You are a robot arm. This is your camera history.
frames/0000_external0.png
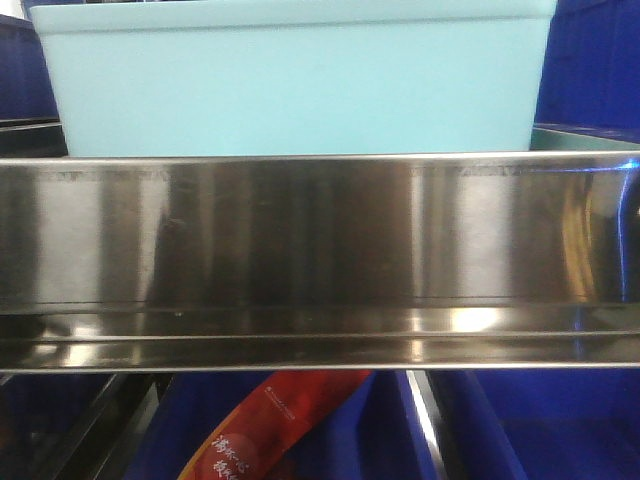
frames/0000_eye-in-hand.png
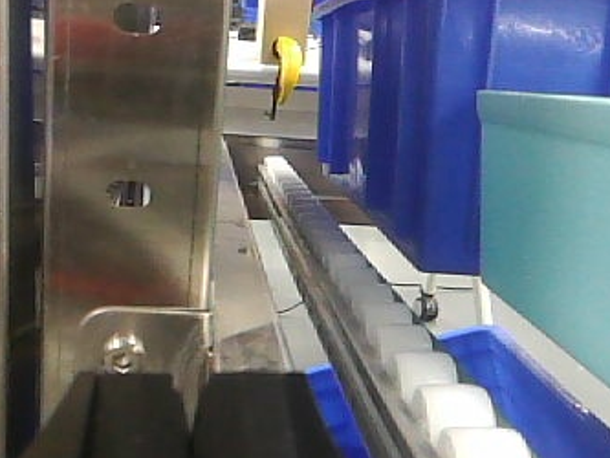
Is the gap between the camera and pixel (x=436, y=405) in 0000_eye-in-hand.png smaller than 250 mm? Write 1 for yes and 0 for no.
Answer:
0
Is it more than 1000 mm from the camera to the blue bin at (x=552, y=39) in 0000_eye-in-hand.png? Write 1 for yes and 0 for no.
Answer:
0
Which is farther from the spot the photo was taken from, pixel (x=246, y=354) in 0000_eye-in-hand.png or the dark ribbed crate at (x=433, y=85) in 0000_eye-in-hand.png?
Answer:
The dark ribbed crate at (x=433, y=85) in 0000_eye-in-hand.png, I'd say.
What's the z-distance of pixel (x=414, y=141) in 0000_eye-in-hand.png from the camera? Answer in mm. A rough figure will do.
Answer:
The depth is 545 mm.
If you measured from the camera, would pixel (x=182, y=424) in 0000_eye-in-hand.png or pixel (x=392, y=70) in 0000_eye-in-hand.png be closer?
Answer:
Pretty sure it's pixel (x=182, y=424) in 0000_eye-in-hand.png.
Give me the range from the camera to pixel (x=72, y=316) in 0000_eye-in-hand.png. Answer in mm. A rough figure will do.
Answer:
253 mm, roughly.
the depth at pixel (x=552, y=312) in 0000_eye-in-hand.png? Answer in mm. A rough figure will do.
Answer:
432 mm from the camera.
